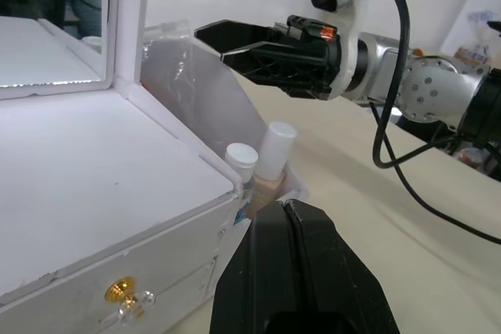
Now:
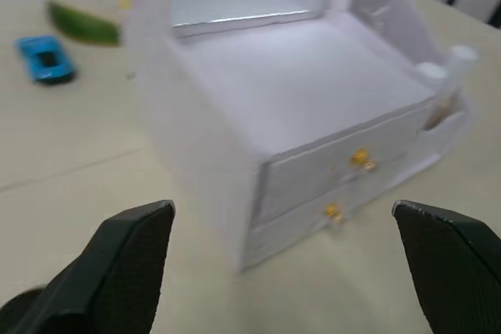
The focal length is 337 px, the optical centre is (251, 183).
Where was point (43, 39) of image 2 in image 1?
out of view
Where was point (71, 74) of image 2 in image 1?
out of view
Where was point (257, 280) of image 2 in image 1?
out of view
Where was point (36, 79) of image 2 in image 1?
out of view
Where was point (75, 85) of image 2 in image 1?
out of view
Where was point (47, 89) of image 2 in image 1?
out of view
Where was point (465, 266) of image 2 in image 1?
on the gripper
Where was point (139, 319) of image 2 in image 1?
on the gripper
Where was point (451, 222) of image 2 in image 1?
on the gripper
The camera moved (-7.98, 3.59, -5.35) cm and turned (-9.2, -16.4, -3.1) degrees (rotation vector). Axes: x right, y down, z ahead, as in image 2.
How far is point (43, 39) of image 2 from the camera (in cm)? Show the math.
In image 1: out of view, so can't triangulate
Depth ≈ 41.3 cm
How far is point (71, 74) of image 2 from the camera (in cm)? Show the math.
In image 1: out of view, so can't triangulate
Depth ≈ 40.6 cm
